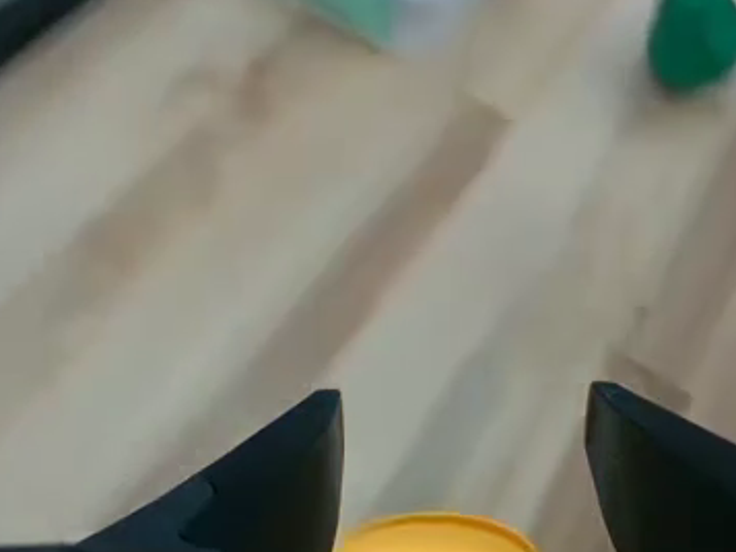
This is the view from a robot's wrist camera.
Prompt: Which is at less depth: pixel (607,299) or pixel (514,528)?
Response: Pixel (514,528).

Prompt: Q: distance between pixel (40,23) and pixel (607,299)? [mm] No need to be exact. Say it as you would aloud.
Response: Three hundred thirteen millimetres.

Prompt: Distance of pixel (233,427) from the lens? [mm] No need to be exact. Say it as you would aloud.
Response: Two hundred sixty-three millimetres.

